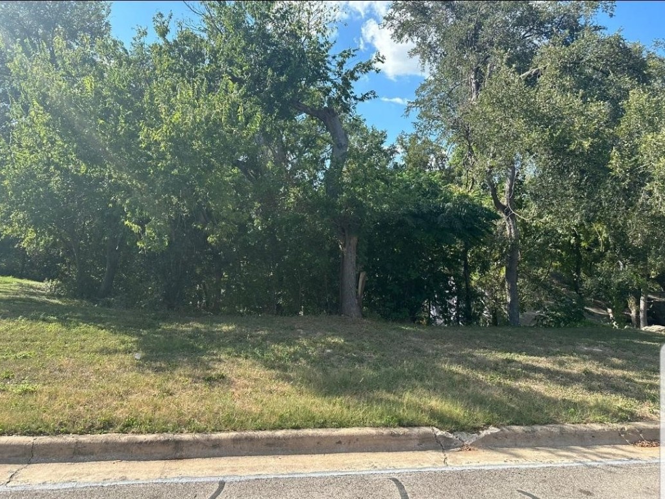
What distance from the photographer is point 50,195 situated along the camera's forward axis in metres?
11.7

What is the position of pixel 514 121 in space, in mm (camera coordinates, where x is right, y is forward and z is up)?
(4304, 11393, 3015)

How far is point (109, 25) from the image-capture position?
1865 cm

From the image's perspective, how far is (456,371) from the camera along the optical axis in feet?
24.6

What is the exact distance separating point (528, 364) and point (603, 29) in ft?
38.8

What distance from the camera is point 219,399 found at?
18.4 feet

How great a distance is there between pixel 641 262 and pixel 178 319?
1583 centimetres

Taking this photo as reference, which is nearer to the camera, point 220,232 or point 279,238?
point 220,232

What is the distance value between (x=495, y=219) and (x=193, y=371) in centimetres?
1042

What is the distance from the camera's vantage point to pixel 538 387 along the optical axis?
22.4ft

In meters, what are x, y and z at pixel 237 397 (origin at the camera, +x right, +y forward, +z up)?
(-1.13, 5.75, -1.76)

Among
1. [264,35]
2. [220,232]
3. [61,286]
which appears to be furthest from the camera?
[61,286]

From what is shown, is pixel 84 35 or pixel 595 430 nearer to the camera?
pixel 595 430

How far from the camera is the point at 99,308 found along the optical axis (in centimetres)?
1217

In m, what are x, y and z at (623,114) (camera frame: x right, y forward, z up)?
(7.66, 12.71, 3.57)

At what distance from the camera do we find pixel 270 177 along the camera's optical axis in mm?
11468

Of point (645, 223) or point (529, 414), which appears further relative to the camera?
point (645, 223)

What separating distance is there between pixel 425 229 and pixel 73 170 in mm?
8631

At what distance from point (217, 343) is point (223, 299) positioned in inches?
199

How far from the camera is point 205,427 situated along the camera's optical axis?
4.86m

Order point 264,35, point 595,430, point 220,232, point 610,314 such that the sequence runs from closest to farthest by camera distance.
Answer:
point 595,430 < point 220,232 < point 264,35 < point 610,314

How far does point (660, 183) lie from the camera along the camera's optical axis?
886cm

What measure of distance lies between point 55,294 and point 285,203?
8.56 meters
